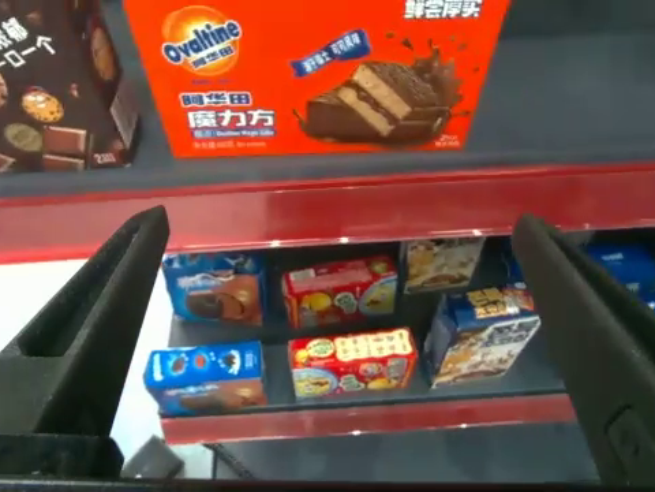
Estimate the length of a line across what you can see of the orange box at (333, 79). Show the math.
Actual span: about 15.6 cm
Edges: (149, 79), (483, 79)
Span in pixels = 483 - 149 = 334 px
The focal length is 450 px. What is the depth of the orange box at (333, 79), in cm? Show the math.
Depth = focal length * actual span / span in pixels = 450 * 15.6 / 334 = 21.0 cm
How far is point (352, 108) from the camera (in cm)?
22.0
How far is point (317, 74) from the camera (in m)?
0.205
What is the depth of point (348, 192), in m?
0.229
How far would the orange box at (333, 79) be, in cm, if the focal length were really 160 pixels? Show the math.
Depth = focal length * actual span / span in pixels = 160 * 15.6 / 334 = 7.5 cm
